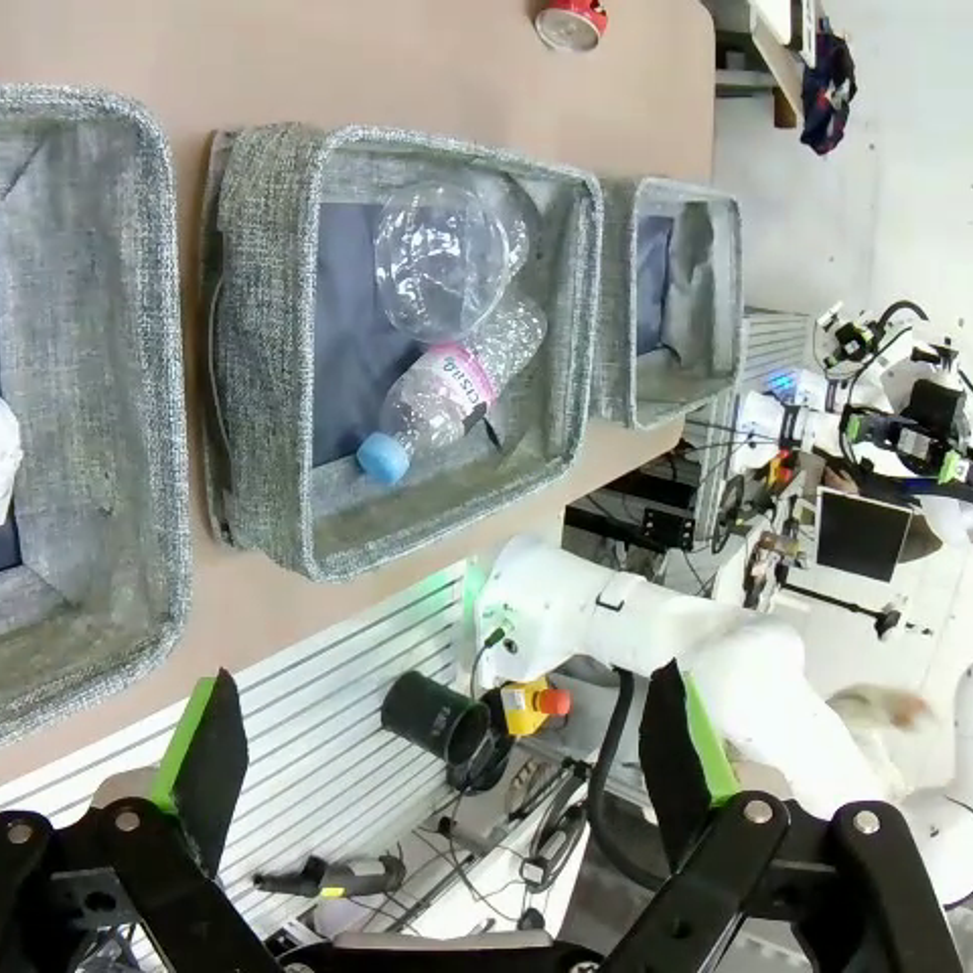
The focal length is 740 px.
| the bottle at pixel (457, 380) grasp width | 5.3 cm |
